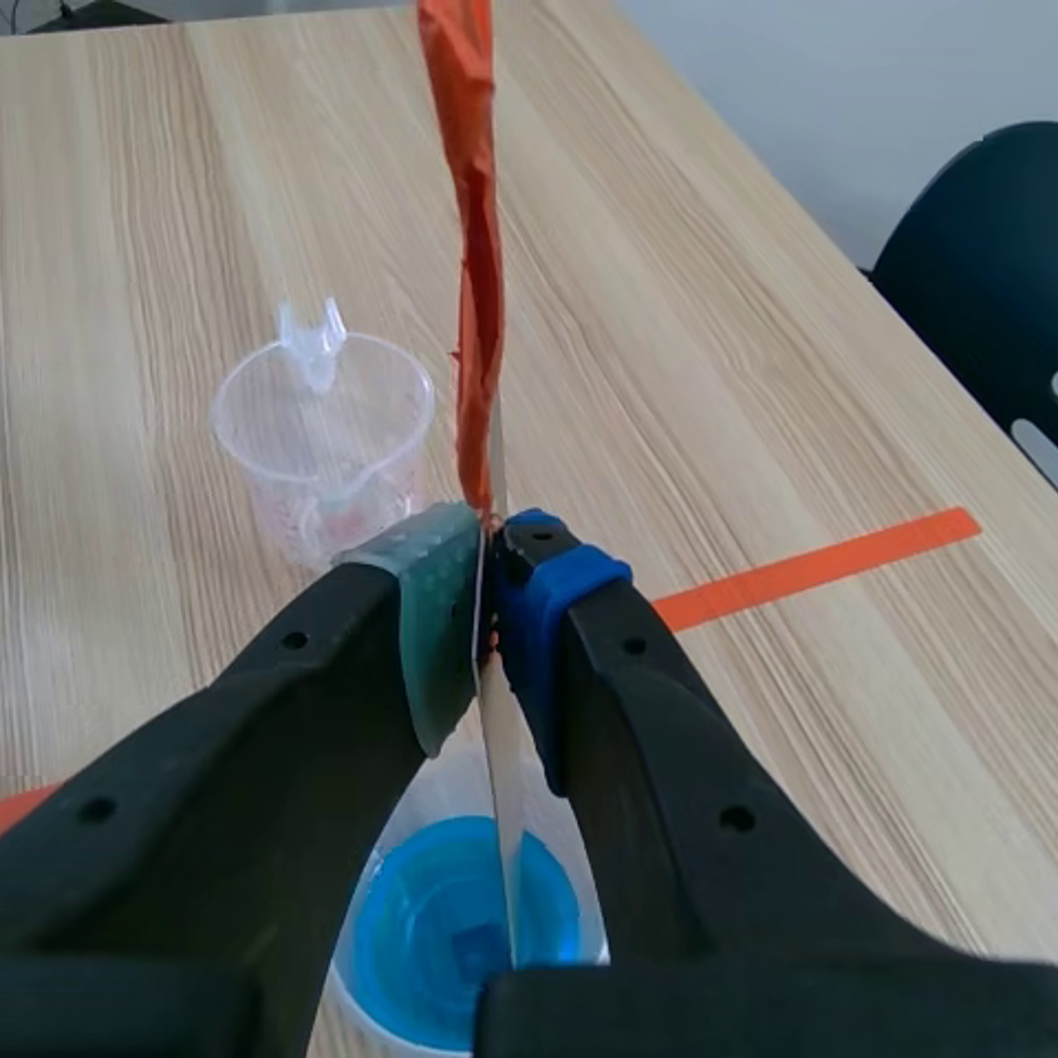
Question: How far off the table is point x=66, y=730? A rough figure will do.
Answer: 0 mm.

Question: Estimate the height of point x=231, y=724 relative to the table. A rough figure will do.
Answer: 294 mm.

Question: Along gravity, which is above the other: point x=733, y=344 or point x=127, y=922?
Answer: Point x=127, y=922.

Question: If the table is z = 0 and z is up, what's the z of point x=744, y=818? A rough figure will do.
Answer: 299 mm.

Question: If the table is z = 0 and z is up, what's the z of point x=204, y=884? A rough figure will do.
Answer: 293 mm.

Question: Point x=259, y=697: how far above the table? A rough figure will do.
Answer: 292 mm.

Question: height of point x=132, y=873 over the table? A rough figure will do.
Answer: 301 mm.

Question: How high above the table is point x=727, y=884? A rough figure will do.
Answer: 304 mm.

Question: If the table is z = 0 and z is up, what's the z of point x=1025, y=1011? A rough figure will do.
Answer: 317 mm.

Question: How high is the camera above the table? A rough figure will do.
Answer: 365 mm.

